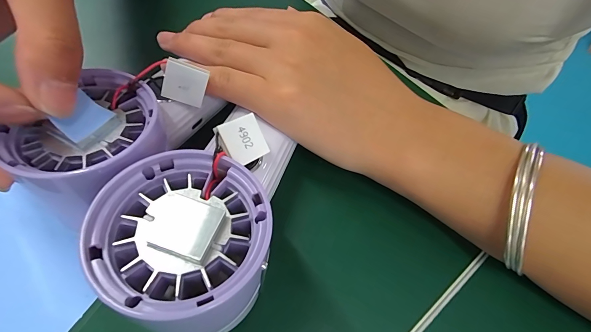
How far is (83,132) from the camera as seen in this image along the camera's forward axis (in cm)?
12.5

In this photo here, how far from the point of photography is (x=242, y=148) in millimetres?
137

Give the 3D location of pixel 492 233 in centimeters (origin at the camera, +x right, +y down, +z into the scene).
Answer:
(9.2, 3.2, 14.3)

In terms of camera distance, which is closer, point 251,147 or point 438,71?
point 251,147

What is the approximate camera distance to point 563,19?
188 mm

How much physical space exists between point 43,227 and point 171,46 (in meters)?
0.122

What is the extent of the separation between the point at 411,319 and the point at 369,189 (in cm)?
7.6

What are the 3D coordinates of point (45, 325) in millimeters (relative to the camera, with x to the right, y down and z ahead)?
(-117, 75, 144)

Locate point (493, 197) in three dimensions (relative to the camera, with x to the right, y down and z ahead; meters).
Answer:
(0.091, 0.015, 0.141)

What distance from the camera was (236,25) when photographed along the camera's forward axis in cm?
17.6

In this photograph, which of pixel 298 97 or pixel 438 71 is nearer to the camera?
pixel 298 97

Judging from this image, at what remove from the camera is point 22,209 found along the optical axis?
0.165 m

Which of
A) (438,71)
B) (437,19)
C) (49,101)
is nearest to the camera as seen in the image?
(49,101)

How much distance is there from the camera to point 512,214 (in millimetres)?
134

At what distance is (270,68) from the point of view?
0.521 feet

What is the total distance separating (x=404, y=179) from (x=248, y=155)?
0.264ft

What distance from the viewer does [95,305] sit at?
0.150 metres

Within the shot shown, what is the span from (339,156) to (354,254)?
6.0 cm

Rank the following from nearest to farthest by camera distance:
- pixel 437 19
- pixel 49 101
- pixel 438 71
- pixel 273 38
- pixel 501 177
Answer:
pixel 49 101, pixel 501 177, pixel 273 38, pixel 437 19, pixel 438 71

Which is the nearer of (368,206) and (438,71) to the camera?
(368,206)

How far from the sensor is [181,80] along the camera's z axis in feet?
0.504

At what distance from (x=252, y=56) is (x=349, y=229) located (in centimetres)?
11.5

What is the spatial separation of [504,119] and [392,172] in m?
0.253
